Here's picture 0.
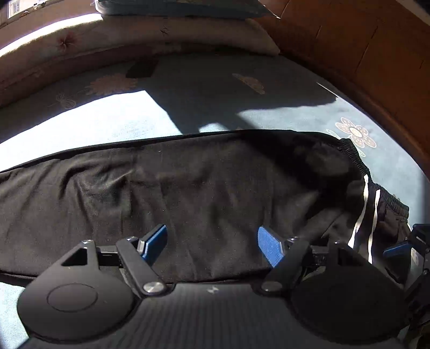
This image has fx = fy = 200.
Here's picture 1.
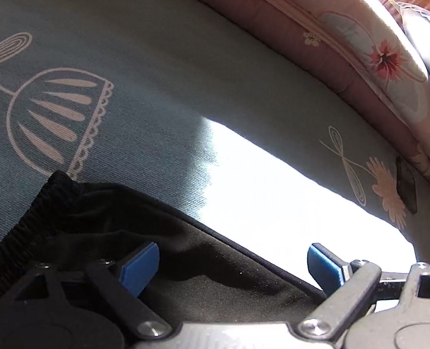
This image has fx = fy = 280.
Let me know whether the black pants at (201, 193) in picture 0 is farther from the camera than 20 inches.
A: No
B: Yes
A
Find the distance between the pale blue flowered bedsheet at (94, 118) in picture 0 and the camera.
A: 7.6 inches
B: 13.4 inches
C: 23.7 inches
B
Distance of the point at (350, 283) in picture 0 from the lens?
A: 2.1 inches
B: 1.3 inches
A
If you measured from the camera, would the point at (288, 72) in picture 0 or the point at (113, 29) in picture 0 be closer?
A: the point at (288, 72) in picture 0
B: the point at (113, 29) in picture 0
B
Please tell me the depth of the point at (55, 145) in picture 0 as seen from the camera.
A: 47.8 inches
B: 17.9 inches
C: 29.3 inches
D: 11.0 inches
D
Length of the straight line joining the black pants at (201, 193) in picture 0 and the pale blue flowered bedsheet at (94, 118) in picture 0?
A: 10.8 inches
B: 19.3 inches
A
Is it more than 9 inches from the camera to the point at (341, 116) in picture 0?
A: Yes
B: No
A
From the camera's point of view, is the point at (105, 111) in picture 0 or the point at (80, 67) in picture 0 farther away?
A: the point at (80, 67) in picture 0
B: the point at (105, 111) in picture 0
A
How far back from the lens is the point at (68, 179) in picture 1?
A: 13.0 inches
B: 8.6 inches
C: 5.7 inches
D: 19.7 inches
C
